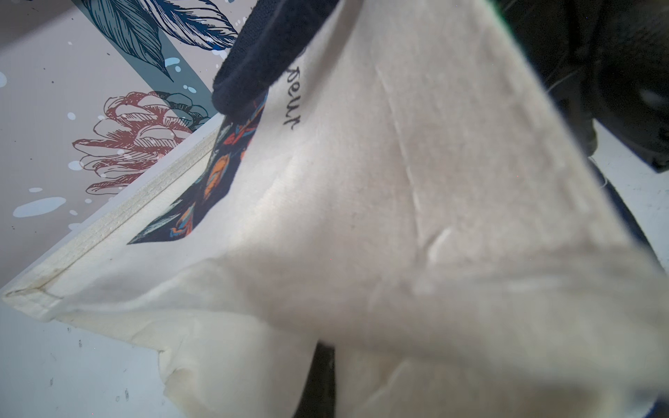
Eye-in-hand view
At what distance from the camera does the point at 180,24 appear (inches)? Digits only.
18.0
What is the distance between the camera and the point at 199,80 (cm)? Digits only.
51.4
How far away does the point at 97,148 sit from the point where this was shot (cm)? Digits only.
44.7
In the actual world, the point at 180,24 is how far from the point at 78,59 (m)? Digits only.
0.177
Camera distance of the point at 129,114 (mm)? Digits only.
459
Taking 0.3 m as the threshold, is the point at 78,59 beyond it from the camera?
yes
